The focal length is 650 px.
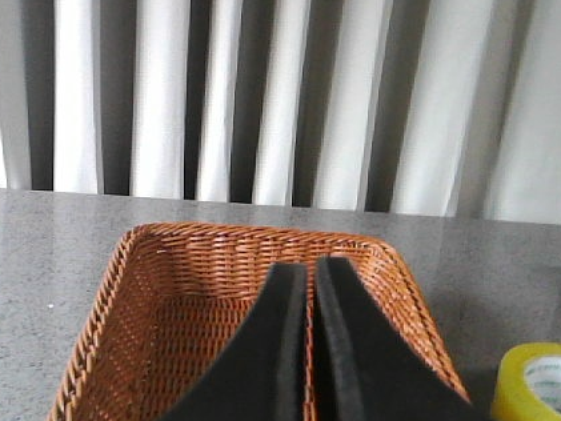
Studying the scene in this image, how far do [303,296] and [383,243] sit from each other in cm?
50.1

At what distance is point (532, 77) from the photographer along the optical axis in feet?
2.589

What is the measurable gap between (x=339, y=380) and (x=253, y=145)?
0.740 metres

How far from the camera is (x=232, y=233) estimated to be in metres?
0.592

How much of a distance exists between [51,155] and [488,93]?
1.789 ft

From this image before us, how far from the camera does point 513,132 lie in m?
0.827

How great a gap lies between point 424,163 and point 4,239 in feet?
1.577

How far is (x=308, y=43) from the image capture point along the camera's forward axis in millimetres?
760

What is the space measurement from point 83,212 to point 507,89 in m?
0.537

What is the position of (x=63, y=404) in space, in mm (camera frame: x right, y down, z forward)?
(-118, 104, 382)

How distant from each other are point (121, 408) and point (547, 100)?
0.615 metres

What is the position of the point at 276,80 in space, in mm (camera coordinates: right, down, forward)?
(-5, -151, 752)

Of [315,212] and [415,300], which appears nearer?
[415,300]

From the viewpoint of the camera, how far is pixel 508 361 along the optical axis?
0.486 meters

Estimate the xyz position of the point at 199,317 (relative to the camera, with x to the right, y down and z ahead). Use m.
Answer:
(-0.067, 0.088, 0.566)

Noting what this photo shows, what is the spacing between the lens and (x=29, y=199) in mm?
768

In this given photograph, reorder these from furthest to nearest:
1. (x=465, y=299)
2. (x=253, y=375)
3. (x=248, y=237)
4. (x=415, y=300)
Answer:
(x=465, y=299), (x=248, y=237), (x=415, y=300), (x=253, y=375)

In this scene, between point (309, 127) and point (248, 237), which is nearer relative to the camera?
point (248, 237)

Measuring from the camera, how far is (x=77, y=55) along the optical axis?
0.741 meters

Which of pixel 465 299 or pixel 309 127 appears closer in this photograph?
pixel 465 299

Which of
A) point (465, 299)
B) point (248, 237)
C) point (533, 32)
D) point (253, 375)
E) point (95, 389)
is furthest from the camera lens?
point (533, 32)

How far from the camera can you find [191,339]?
540 mm

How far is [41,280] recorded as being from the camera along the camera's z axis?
2.025 feet
